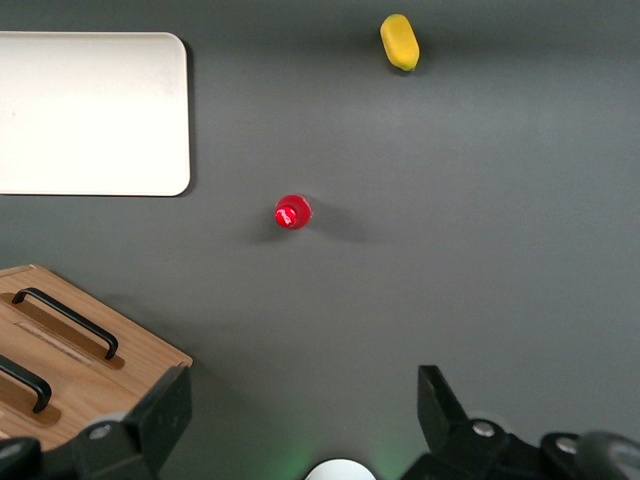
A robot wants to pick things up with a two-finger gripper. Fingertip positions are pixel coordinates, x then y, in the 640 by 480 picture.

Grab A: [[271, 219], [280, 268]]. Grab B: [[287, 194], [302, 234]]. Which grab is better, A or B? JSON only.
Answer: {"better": "B", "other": "slips"}

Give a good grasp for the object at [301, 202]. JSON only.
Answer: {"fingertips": [[283, 196], [306, 231]]}

